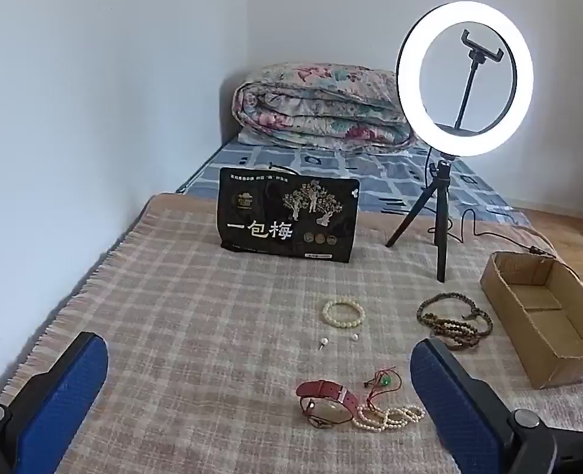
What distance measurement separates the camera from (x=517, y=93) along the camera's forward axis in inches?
19.65

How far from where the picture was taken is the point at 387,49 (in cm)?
159.4

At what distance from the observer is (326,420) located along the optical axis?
344 millimetres

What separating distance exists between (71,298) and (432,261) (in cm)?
64.0

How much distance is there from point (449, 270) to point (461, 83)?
1.466 meters

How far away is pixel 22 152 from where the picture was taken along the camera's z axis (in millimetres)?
356

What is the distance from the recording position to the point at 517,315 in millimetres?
444

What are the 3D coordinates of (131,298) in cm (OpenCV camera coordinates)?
(-23.1, 9.0, 49.4)

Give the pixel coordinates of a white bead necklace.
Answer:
(388, 418)

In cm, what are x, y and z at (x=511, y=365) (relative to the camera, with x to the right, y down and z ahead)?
(30.8, 17.5, 41.8)

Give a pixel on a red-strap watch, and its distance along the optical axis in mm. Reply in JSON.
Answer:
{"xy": [323, 397], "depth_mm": 327}

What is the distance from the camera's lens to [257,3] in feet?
4.995

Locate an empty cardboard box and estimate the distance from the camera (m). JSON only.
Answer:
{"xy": [552, 317], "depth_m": 0.500}

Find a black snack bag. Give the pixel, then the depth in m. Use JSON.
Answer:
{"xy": [287, 221], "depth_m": 0.619}

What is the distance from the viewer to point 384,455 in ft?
1.029

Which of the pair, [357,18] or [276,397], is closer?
[276,397]

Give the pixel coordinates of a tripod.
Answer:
[463,81]

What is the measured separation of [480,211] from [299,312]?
28.00 inches

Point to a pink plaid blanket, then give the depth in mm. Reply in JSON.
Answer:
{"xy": [195, 323], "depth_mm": 465}

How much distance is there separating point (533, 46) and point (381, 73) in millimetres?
1102

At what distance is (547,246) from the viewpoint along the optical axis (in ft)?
2.498

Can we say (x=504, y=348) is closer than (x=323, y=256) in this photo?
Yes

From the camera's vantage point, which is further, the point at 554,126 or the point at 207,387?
the point at 554,126
